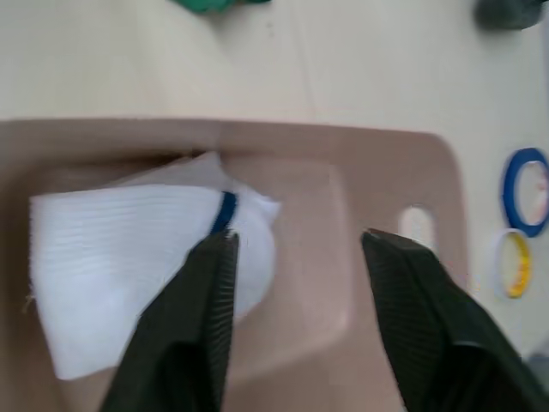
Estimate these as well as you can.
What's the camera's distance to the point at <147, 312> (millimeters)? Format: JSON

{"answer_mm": 69}

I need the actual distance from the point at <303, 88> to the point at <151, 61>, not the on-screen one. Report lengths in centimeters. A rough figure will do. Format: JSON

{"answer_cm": 12}

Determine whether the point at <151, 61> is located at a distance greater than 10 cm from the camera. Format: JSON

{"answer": true}

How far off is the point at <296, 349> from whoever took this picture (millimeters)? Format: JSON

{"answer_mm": 258}

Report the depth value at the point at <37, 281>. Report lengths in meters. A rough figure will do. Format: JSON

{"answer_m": 0.13}

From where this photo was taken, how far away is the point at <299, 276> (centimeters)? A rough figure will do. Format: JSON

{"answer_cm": 26}

